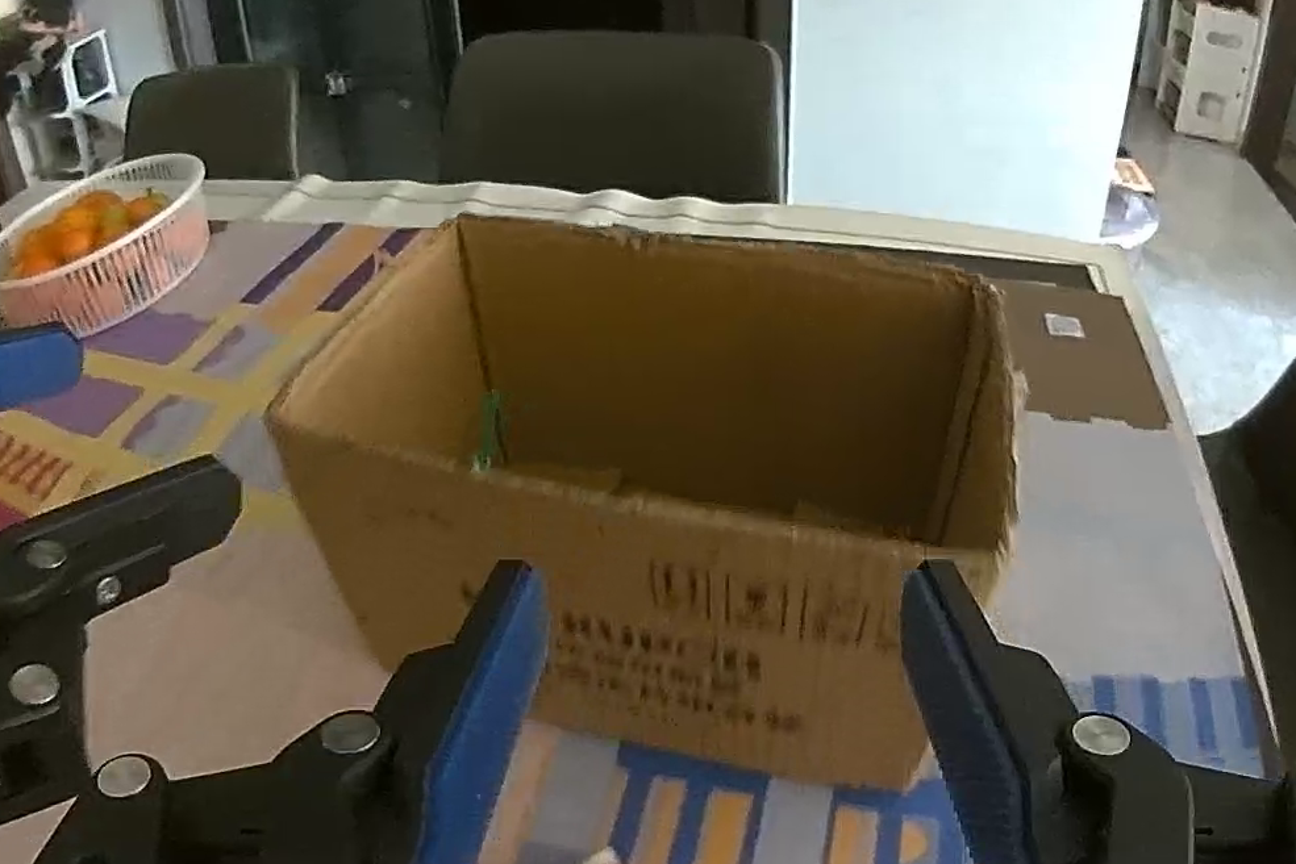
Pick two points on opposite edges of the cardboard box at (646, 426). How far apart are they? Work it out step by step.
Real span ≈ 19.5 cm
Endpoints: (600, 732), (676, 237)
Apparent span = √((676 - 600)² + (732 - 237)²) = 501 px
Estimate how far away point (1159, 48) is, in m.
3.24
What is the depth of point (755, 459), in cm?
37.0
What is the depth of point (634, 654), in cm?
24.1
